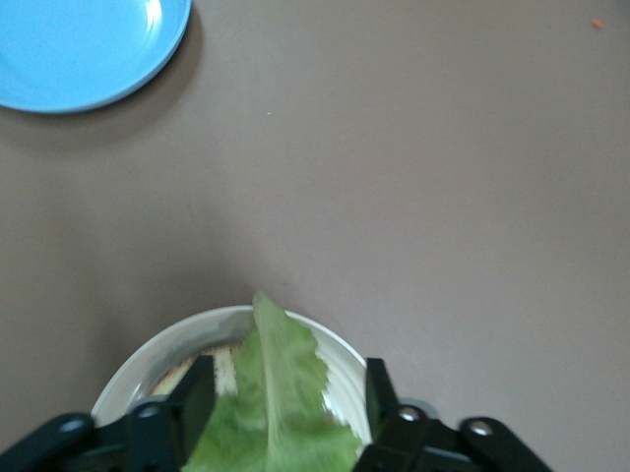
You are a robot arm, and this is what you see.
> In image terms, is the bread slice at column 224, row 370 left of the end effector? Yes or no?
yes
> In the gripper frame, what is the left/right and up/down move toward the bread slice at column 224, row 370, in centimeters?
Move the gripper 4.8 centimeters left and 3.5 centimeters down.
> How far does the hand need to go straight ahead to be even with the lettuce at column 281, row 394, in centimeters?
Around 3.6 centimeters forward.
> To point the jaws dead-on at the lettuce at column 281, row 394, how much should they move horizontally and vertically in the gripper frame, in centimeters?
The sideways and vertical offset from the gripper's axis to the lettuce at column 281, row 394 is 0.8 centimeters left and 2.8 centimeters down.
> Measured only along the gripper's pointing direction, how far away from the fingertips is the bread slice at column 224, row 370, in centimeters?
7.8 centimeters forward.
